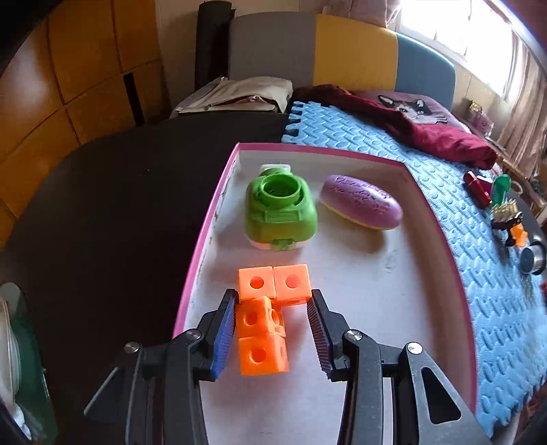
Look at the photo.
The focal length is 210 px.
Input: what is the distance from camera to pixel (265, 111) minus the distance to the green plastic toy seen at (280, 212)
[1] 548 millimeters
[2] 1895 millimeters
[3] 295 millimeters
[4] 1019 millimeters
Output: 3
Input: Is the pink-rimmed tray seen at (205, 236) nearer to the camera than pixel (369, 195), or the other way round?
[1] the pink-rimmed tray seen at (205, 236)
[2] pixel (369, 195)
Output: 1
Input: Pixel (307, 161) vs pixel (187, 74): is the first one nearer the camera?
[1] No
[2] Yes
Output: 2
